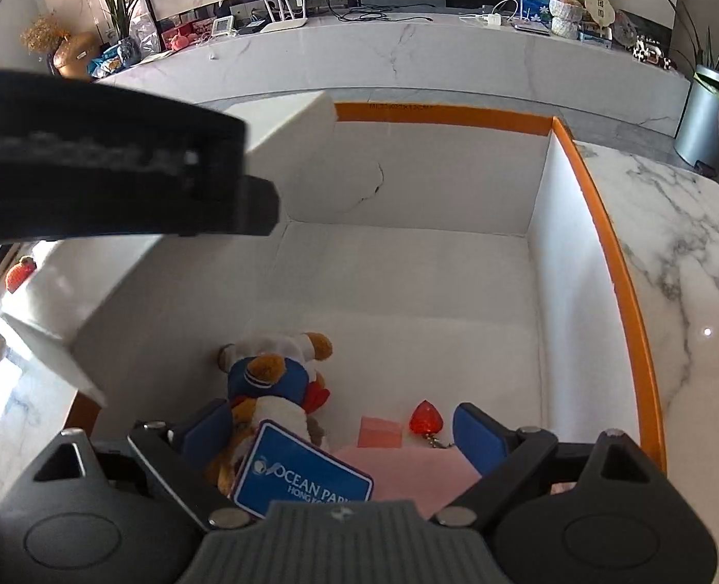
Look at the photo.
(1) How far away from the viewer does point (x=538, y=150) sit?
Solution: That's 23.5 centimetres.
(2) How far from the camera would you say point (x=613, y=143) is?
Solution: About 112.4 centimetres.
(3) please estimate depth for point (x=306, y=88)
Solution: Point (x=306, y=88) sits about 150.6 centimetres away.
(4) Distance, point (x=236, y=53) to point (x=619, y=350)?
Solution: That's roughly 178.9 centimetres.
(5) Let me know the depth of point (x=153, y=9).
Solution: I'd say 141.4 centimetres.
